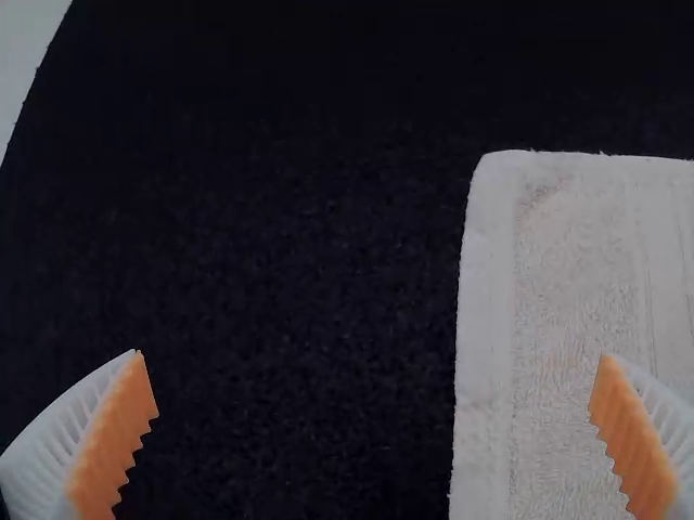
Tell me the distance from the viewpoint to the point at (458, 146).
0.229 meters

Need the closer of the point at (485, 400) and the point at (500, 119) to the camera.
the point at (485, 400)

Are the camera and the point at (329, 57) separated by more than 0.1 meters? Answer yes or no.
yes

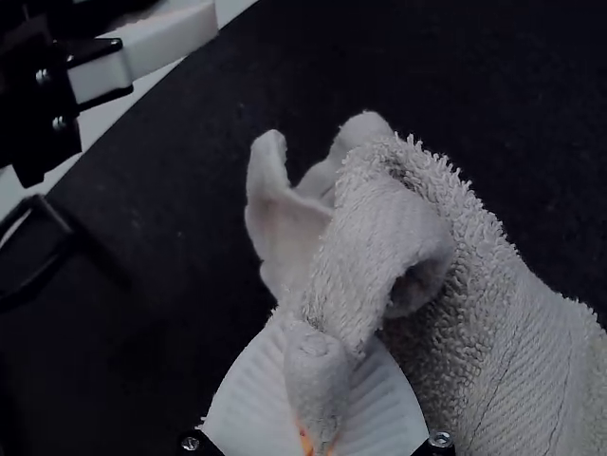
Tell me the distance from the viewpoint to the point at (304, 31).
0.330 meters

Need the closer of the point at (112, 408) and the point at (136, 32) to the camera.
the point at (136, 32)

Are the camera and the point at (96, 437) separated by more than 0.5 meters? Answer yes or no.
no

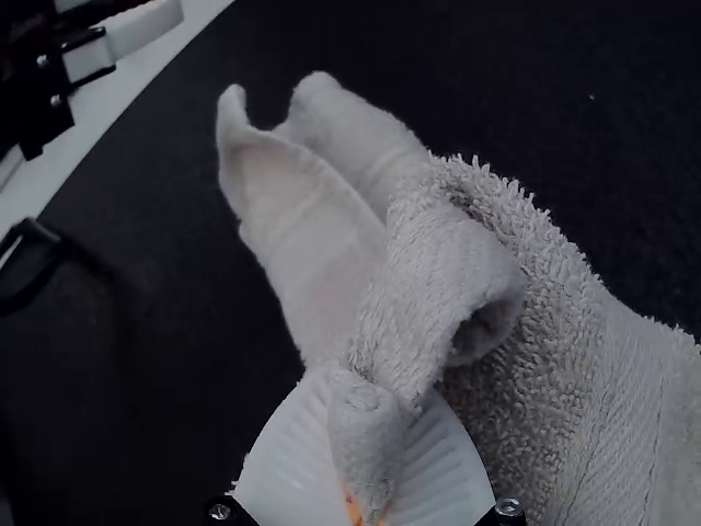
Tell me the distance from the viewpoint to the point at (149, 289).
0.334 meters

Need the closer of the point at (668, 127) and the point at (104, 488) to the camera.
the point at (668, 127)

Are the camera and the point at (179, 255) separated by more than 0.2 meters? Answer yes or no.
yes

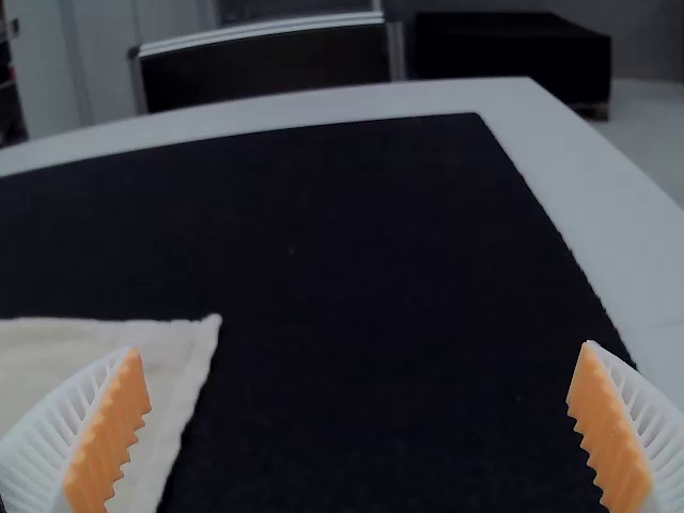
Tell me the distance from the viewpoint to the point at (231, 283).
0.499 meters

Need the closer of the point at (259, 61) and the point at (316, 151) to the camera.
the point at (316, 151)

Are the camera and the point at (51, 288) separated by more than 0.8 meters? Answer yes or no.
no

